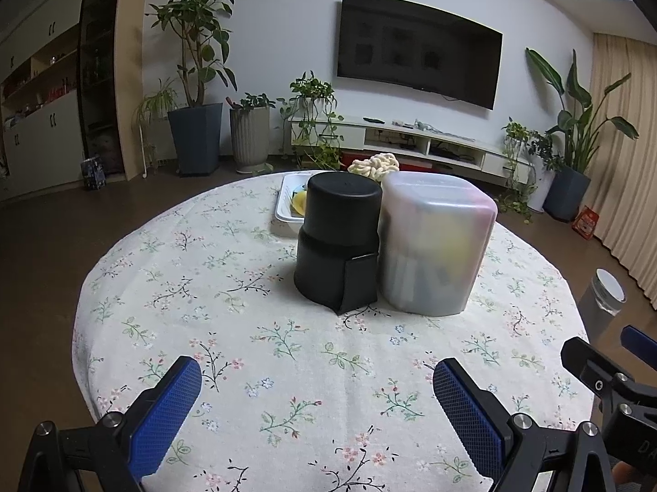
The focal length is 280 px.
(1) Pushing it toward the image centre, which direction does the translucent plastic container at pixel (436, 226) go: right or left?
A) right
B) left
Solution: B
(2) From which side should air be blown at the translucent plastic container at pixel (436, 226) to move it toward the photo's middle, left or right?
A) right
B) left
Solution: A
